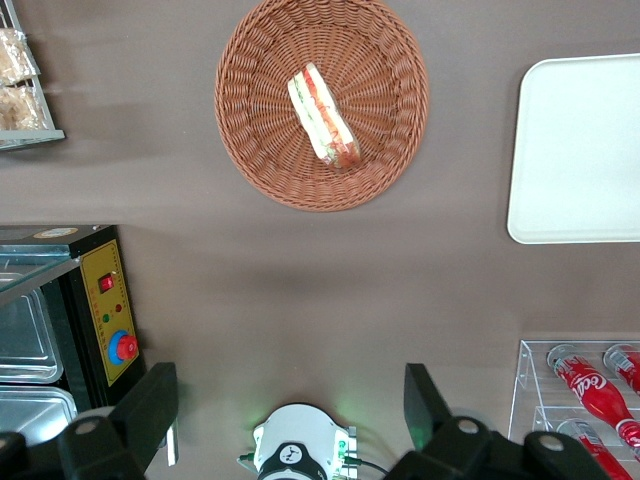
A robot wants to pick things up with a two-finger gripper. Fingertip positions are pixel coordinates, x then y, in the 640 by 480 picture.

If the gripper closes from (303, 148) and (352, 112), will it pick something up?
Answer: Yes

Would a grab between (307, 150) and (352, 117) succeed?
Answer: Yes

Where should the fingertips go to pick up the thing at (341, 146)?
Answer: [[304, 147], [345, 106]]

